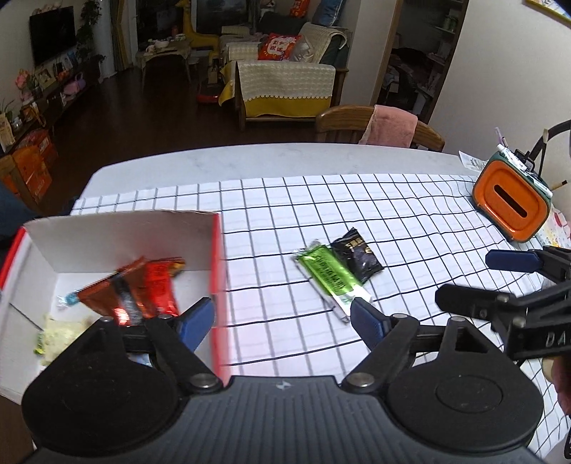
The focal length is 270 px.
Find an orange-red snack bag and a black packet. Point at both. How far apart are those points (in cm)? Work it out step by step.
Orange-red snack bag: at (137, 287), depth ≈ 22.7 cm
Black packet: at (357, 255), depth ≈ 34.7 cm
Gap in the image plane ≈ 24.0 cm
Depth gap = 34.7 − 22.7 = 12.0 cm
Total distance = √(gap in the image plane² + depth gap²) = √(24.0² + 12.0²) = 26.8 cm
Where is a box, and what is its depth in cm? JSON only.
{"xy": [218, 257], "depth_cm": 24.2}
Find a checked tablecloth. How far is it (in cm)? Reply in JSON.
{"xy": [410, 221], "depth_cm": 44.4}
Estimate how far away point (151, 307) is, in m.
0.237
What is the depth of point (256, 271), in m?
0.350
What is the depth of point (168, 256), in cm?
30.7
